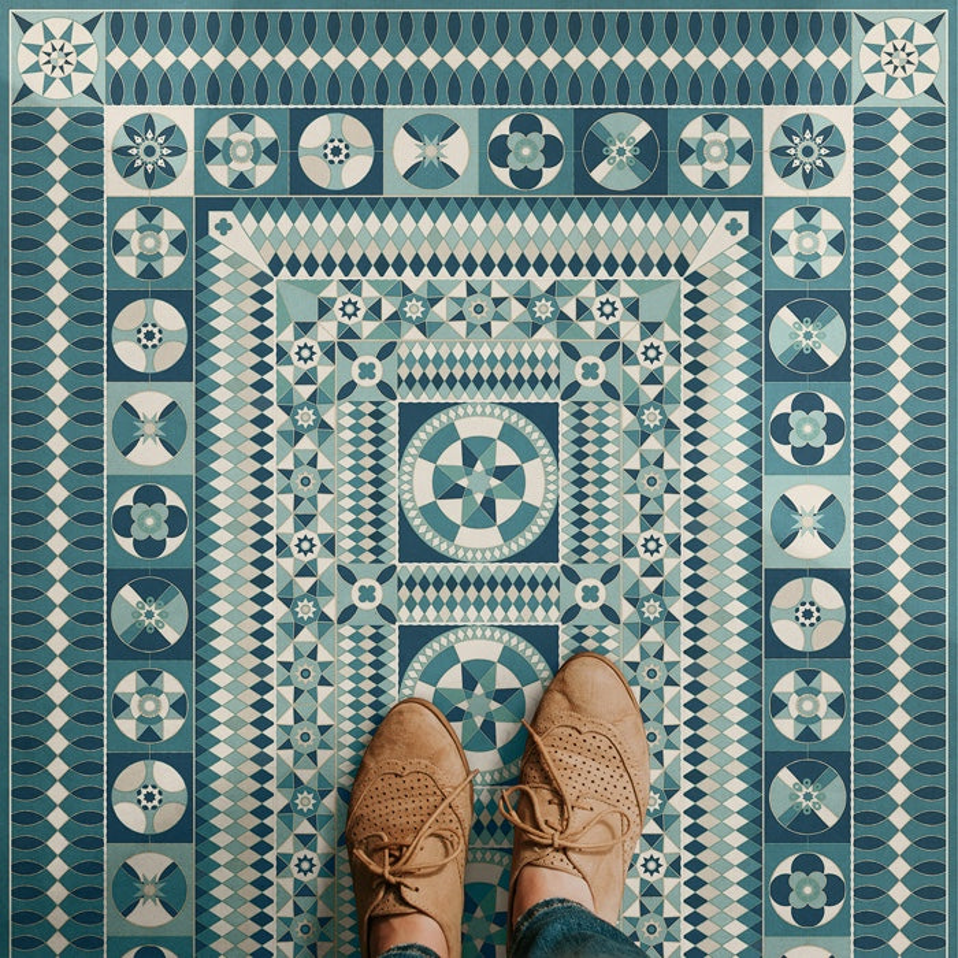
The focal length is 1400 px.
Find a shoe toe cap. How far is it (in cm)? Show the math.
Position in the image: (418, 739)
Opposite edges: (379, 724), (464, 758)
Apparent size = sqrt((464 - 379)^2 + (758 - 724)^2) = 92 px
True size: about 7.0 cm
Depth = focal length * true size / apparent size = 1400 * 7.0 / 92 = 106.5 cm
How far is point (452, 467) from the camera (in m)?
1.087
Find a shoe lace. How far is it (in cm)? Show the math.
Position in the image: (565, 812)
Opposite edges: (509, 786), (611, 849)
Apparent size = sqrt((611 - 509)^2 + (849 - 786)^2) = 120 px
True size: about 9.1 cm
Depth = focal length * true size / apparent size = 1400 * 9.1 / 120 = 106.2 cm
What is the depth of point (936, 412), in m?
1.087
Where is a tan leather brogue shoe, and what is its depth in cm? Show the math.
Position in the image: (582, 782)
Opposite edges: (590, 653), (596, 910)
Apparent size = sqrt((596 - 590)^2 + (910 - 653)^2) = 257 px
True size: about 19.8 cm
Depth = focal length * true size / apparent size = 1400 * 19.8 / 257 = 107.9 cm
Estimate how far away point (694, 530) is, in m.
1.086
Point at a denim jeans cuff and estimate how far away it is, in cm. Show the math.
Position in the image: (539, 910)
Opposite edges: (512, 929), (570, 899)
Apparent size = sqrt((570 - 512)^2 + (929 - 899)^2) = 65 px
True size: about 4.7 cm
Depth = focal length * true size / apparent size = 1400 * 4.7 / 65 = 101.2 cm
